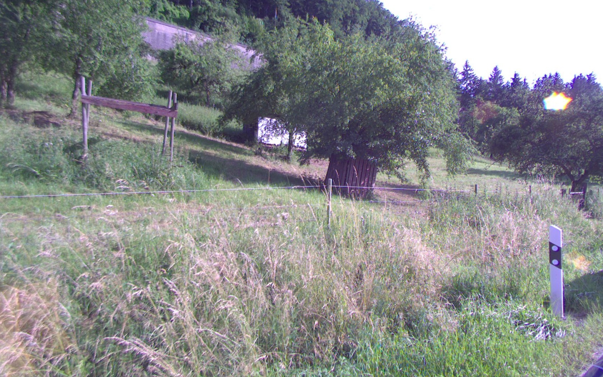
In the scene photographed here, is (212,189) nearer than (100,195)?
No

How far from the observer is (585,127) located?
776 inches

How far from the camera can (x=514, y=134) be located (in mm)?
21024

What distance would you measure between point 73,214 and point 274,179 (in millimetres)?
6661

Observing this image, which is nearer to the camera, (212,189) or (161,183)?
(161,183)

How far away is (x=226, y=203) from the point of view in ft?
25.1

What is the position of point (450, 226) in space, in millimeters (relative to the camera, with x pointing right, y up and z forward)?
(3237, -792, 7775)

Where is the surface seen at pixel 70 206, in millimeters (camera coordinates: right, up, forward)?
(-3648, -277, 5869)

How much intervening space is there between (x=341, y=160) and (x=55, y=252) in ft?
32.5

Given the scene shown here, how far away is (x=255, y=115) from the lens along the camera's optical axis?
19980 millimetres

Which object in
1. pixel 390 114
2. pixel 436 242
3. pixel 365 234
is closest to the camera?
pixel 365 234

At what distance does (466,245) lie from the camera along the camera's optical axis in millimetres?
6462

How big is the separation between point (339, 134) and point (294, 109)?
7.09 feet

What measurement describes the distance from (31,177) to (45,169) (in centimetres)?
25

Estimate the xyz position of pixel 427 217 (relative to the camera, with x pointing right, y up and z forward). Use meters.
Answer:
(2.46, -0.53, 7.01)

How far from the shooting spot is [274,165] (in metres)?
16.5

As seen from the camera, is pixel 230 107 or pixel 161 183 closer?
pixel 161 183

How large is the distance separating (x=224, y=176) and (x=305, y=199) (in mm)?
3227

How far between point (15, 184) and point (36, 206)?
3.55 feet

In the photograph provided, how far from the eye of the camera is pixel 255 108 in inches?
713

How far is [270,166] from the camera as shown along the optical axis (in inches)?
633

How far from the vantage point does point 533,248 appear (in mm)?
6752

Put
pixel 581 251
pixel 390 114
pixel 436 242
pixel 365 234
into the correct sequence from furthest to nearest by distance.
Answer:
pixel 390 114, pixel 581 251, pixel 436 242, pixel 365 234
